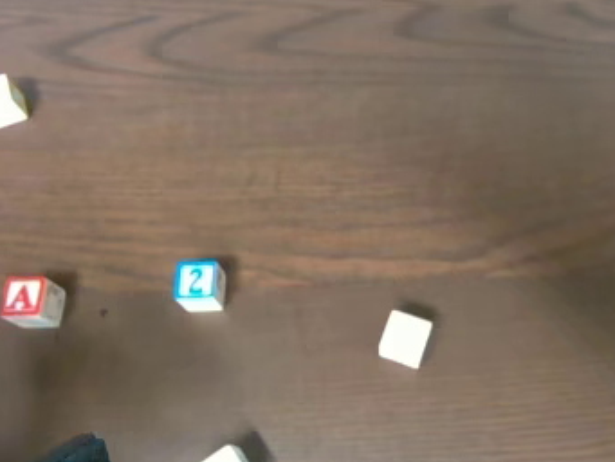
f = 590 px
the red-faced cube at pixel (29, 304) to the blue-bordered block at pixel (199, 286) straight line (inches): 4.9
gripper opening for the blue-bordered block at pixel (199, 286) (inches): 1.4
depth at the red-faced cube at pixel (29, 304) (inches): 16.7
